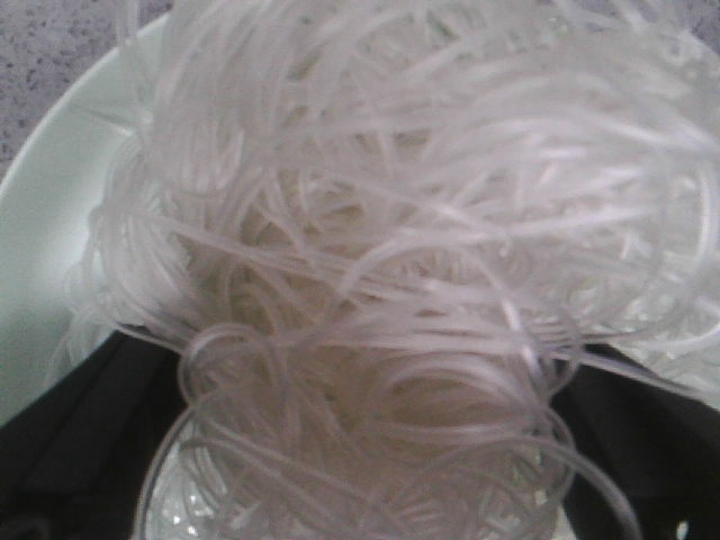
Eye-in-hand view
Next, the distance between the spot at (664,412) and the spot at (516,104). Answer in mm. A rough figure will do. Answer in a sentence.
Answer: The spot at (516,104) lies at a distance from the spot at (664,412) of about 56 mm.
what depth is the spot at (516,104) at
Answer in mm. A rough figure will do. Answer in a sentence.
Answer: From the lens, the spot at (516,104) is about 100 mm away.
Where along the depth axis is the spot at (509,381), counting from the camera? Answer in mm. A rough figure will do. Answer in a sentence.
Answer: The z-distance from the camera to the spot at (509,381) is 92 mm.
Estimate the extra distance from the camera to the spot at (271,334) compared with the spot at (664,412). Answer in mm. A rough figure will do. Answer in a sentence.
Answer: The distance from the camera to the spot at (271,334) exceeds that to the spot at (664,412) by 20 mm.
